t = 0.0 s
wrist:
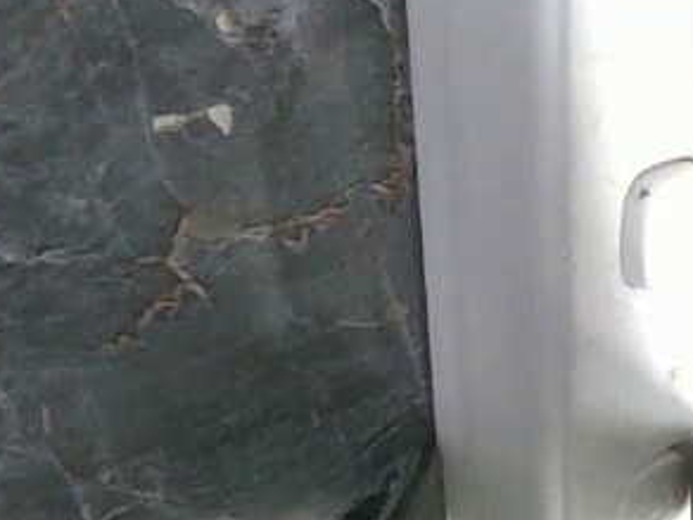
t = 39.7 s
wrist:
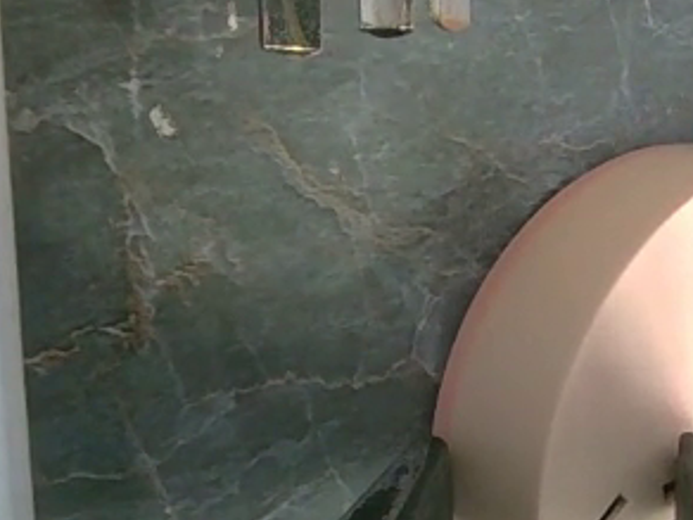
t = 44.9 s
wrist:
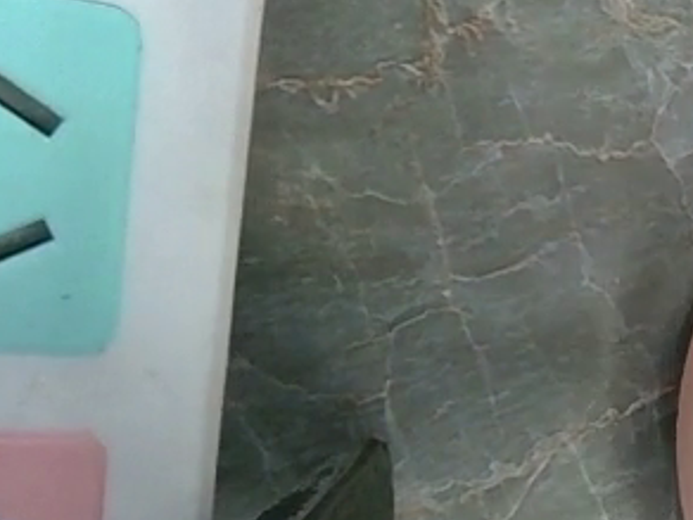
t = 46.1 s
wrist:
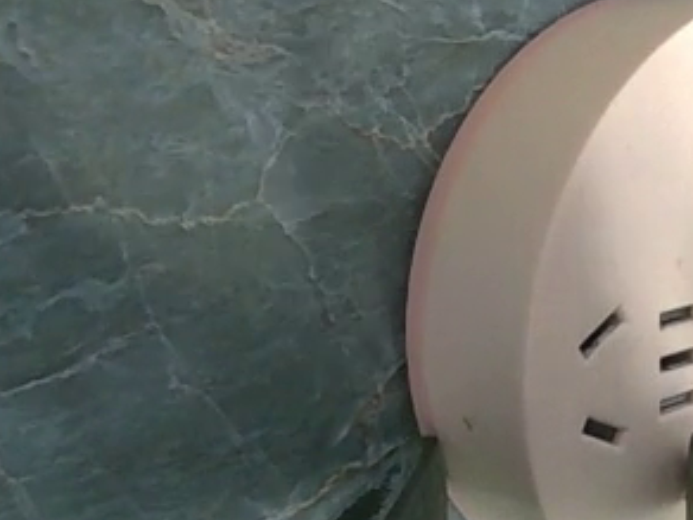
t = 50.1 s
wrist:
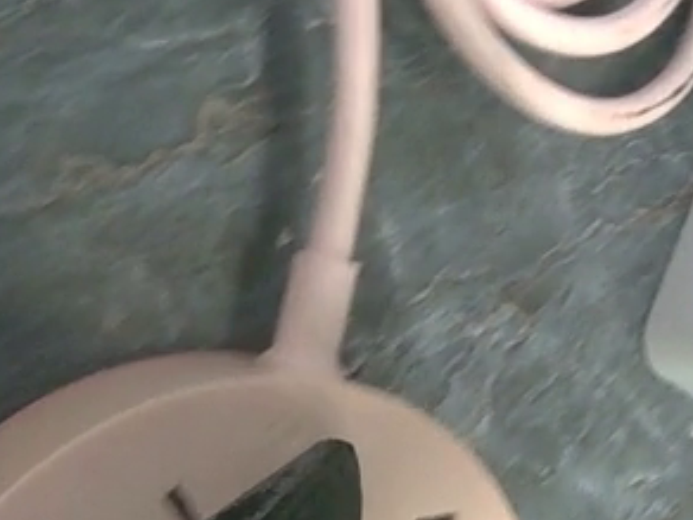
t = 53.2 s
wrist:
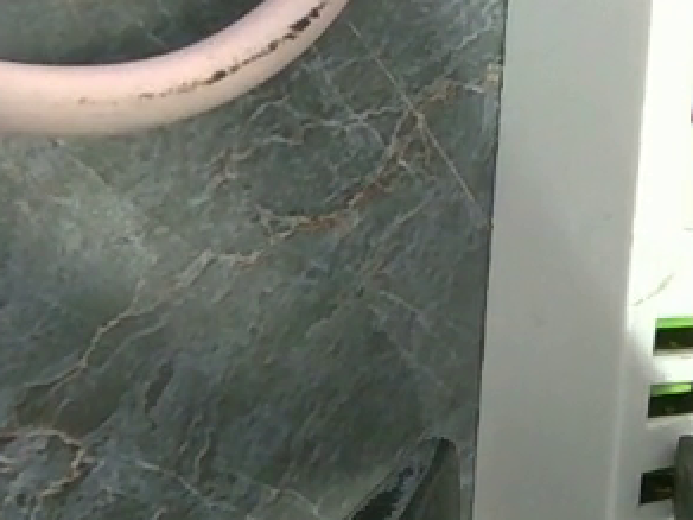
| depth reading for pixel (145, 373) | 13cm. |
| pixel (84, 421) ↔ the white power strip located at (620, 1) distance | 8cm. |
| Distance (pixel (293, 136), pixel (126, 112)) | 3cm. |
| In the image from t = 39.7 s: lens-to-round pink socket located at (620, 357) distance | 13cm. |
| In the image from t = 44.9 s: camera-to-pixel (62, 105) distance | 10cm. |
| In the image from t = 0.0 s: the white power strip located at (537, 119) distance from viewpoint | 11cm. |
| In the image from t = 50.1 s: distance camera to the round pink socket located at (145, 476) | 14cm. |
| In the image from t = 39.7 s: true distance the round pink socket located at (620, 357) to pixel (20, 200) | 8cm. |
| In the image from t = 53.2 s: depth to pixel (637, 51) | 13cm. |
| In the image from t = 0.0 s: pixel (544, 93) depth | 11cm. |
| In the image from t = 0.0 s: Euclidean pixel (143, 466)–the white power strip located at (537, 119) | 6cm. |
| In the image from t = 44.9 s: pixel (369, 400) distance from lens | 15cm. |
